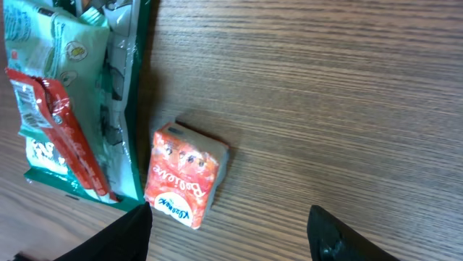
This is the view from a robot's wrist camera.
### Ignore everything else; how wide is the packet seen at (189,159)? Tell me briefly.
Around 5.4 cm across.

### What's the depth of the packet seen at (189,159) in this frame? Tell me briefly.
Somewhere near 16.5 cm.

